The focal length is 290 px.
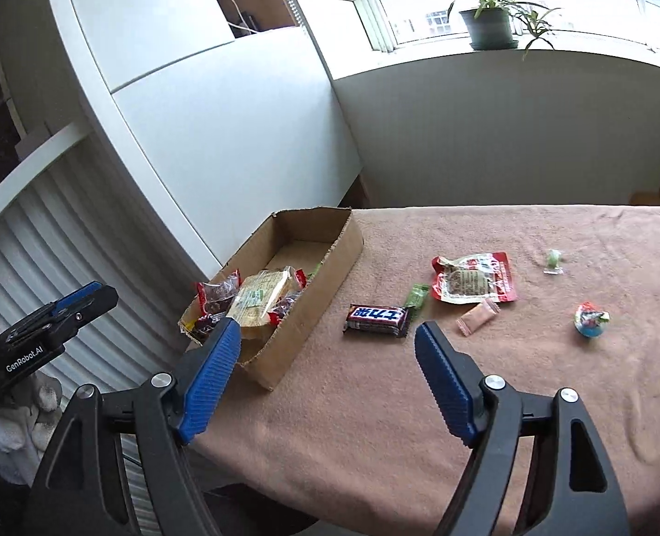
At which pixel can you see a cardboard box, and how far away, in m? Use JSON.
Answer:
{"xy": [329, 276], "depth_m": 0.355}

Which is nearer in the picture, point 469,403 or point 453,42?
point 469,403

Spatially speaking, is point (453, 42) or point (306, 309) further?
point (453, 42)

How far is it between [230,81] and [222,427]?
0.58 metres

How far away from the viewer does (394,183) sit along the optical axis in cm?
92.7

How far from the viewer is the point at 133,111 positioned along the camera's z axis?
0.998 ft

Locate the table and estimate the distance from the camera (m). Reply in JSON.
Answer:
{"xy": [417, 419], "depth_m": 0.227}

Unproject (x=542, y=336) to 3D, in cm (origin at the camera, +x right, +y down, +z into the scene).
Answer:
(21.6, 7.4, 22.6)

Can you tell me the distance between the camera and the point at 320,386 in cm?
28.8

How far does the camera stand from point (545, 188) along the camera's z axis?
675 millimetres

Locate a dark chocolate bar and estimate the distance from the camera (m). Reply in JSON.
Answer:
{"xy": [377, 320], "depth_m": 0.307}

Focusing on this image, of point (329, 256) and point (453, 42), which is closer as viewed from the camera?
point (329, 256)

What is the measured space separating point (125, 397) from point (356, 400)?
0.24m

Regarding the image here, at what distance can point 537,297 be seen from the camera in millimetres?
257

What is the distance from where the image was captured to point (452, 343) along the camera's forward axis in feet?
0.88

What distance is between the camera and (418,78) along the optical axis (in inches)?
24.95

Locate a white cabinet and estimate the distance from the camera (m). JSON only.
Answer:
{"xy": [213, 132], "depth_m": 0.441}

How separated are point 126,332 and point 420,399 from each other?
1.722ft

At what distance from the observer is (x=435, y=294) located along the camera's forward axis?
0.998 feet

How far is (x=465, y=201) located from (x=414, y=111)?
1.117ft

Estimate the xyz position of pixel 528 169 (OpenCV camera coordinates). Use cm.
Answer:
(59.9, -28.2, 66.5)
